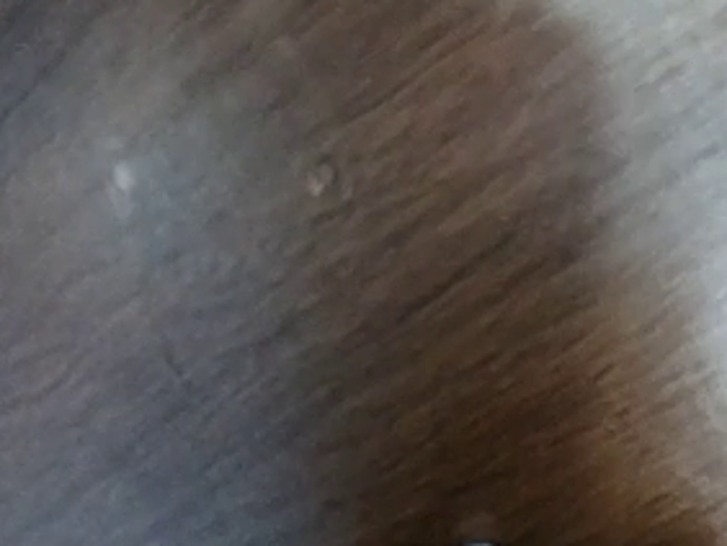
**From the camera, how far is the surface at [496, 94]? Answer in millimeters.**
80

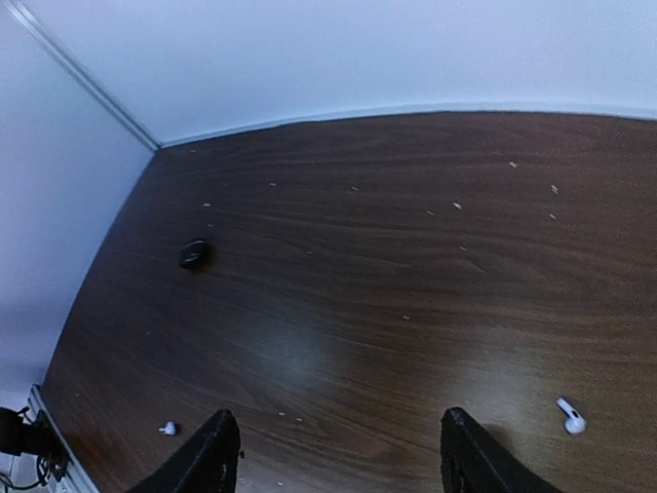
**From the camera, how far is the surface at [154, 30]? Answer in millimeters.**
497

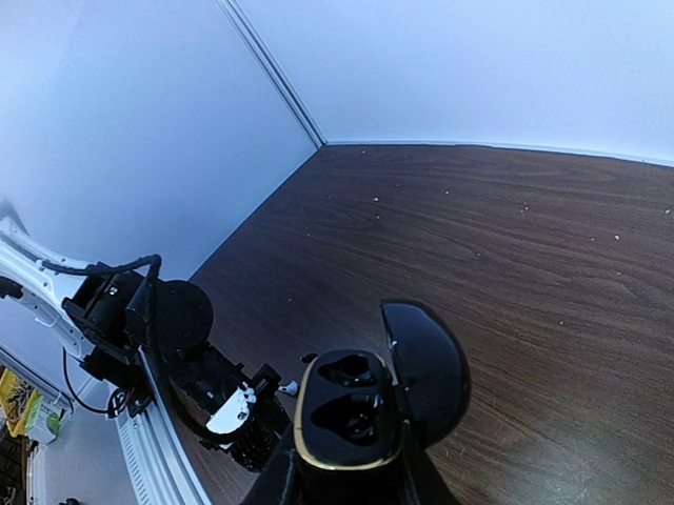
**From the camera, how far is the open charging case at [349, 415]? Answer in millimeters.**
78

